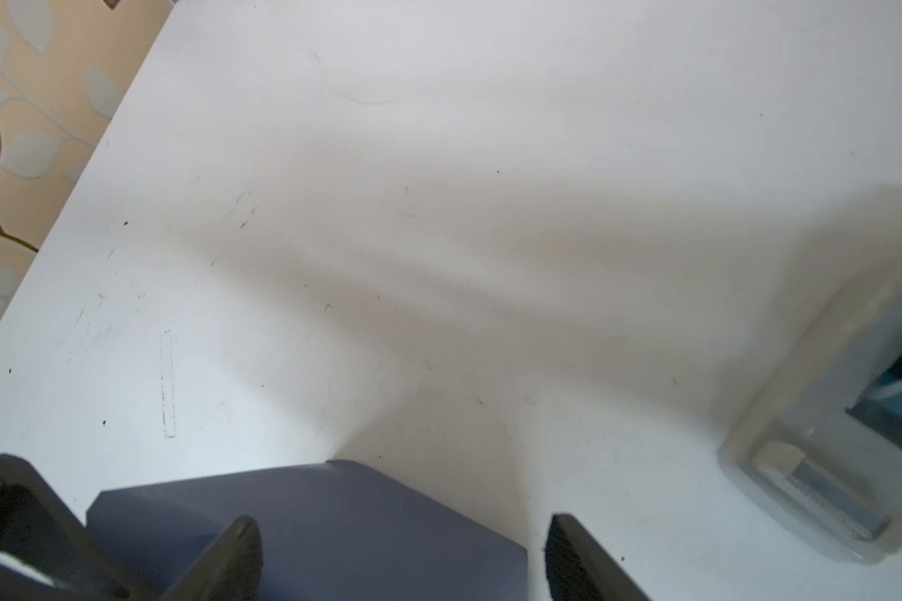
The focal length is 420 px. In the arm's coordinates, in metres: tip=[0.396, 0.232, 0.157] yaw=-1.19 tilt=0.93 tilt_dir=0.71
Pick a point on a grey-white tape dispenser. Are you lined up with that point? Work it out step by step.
Grey-white tape dispenser: pixel (859, 454)
Going straight down, the gripper lands at: (510, 506)
Gap right in the image ≈ 0.132 m
Gap up in the image ≈ 0.018 m
Image right, in the arm's axes = (cos(yaw), sin(yaw)) = (cos(-1.19), sin(-1.19)) = (0.372, -0.928)
Image up, in the arm's axes = (-sin(yaw), cos(yaw)) = (0.928, 0.372)
Move = gap right · image right + gap up · image up = 0.132 · (0.372, -0.928) + 0.018 · (0.928, 0.372) = (0.066, -0.116) m
Target = tip + move = (0.396, 0.232) + (0.066, -0.116) = (0.462, 0.116) m
Length of the move = √(0.066² + (-0.116)²) = 0.133 m
Lined up (within 0.02 m)? 0.133 ≥ 0.02, so no
